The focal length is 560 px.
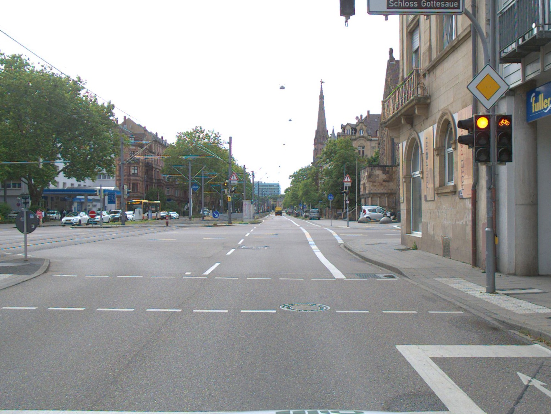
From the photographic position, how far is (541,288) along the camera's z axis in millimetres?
10205

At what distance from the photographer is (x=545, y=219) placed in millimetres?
12138

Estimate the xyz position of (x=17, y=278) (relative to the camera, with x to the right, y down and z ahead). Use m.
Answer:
(-5.18, 1.38, 11.34)

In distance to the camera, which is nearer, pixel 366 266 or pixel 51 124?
pixel 366 266

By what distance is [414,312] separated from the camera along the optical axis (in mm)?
8047

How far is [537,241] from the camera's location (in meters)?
11.9

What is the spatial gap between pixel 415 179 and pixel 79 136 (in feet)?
207

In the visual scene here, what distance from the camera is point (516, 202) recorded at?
12191mm

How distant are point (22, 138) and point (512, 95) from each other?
75.2m

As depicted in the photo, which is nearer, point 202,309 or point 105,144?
point 202,309

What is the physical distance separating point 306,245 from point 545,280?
13.6 m

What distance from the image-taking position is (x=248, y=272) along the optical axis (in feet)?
44.1

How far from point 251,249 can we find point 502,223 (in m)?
11.1

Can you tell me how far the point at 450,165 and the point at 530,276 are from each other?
5.50 metres

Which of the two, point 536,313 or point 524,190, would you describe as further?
point 524,190

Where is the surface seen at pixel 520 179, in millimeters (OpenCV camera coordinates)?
(5371, -563, 12054)

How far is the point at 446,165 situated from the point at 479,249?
3868mm

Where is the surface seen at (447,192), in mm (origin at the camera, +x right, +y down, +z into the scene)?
(4940, -387, 15863)

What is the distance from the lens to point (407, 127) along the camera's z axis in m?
20.5

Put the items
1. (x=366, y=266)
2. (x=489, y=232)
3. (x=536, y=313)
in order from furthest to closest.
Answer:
(x=366, y=266), (x=489, y=232), (x=536, y=313)

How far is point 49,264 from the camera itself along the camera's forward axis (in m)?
14.0

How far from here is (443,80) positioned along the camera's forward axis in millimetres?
16180

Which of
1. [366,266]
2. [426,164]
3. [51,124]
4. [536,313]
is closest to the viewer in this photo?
[536,313]
